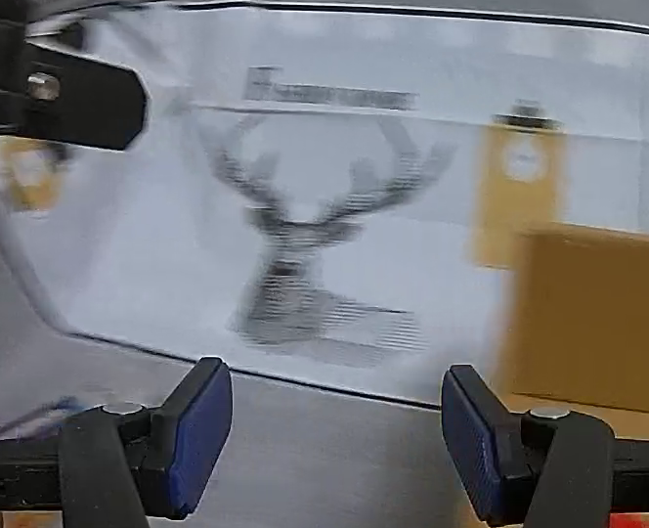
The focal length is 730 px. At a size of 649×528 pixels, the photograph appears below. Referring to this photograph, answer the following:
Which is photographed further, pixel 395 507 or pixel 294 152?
pixel 294 152

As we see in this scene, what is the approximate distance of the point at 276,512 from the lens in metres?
0.364

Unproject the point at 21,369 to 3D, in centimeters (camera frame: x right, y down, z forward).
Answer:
(-19.9, 7.1, 44.9)

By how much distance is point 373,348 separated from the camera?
1.589ft

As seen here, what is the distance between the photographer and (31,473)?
3.33 inches

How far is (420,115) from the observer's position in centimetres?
56.2

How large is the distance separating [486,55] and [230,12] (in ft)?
0.739

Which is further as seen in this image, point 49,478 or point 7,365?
point 7,365

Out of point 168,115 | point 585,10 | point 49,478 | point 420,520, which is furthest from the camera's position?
point 168,115

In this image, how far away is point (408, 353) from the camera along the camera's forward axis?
1.571 ft

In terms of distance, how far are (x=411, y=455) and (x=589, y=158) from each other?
0.892ft

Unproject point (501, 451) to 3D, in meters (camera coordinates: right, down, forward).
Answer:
(0.023, 0.025, 0.092)

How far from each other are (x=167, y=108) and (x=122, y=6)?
0.377ft

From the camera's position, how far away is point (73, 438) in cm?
8.9

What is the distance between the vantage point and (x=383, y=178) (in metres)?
0.560

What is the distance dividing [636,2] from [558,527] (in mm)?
557

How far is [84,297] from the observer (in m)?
0.512

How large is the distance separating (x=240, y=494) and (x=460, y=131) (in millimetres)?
324

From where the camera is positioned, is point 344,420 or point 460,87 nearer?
point 344,420

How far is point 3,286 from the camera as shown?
0.448m

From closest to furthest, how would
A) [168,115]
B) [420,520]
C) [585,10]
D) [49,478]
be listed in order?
[49,478] < [420,520] < [585,10] < [168,115]

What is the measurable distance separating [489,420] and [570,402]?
315 mm

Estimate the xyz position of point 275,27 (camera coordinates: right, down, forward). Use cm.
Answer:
(-4.3, -20.0, 59.8)
